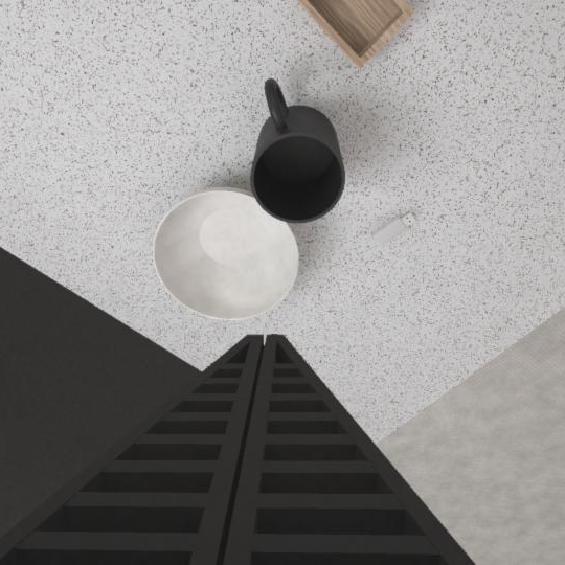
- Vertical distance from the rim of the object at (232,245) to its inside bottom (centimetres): 5.0
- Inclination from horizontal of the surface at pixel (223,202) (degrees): 33
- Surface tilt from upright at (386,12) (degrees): 89
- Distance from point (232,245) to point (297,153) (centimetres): 12.6
